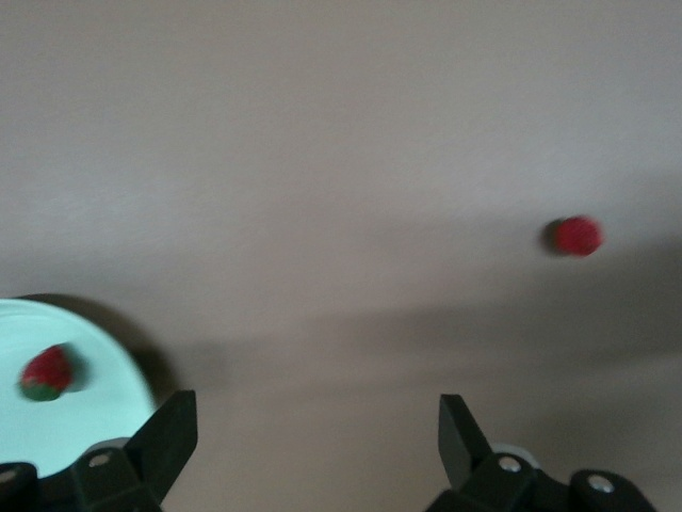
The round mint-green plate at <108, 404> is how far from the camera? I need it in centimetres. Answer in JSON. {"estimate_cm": 30.4}
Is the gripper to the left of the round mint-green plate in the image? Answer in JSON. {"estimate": false}
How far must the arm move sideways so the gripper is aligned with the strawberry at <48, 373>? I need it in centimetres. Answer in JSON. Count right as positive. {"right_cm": -19.1}
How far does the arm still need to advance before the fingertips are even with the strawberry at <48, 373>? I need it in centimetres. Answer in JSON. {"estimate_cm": 11.2}
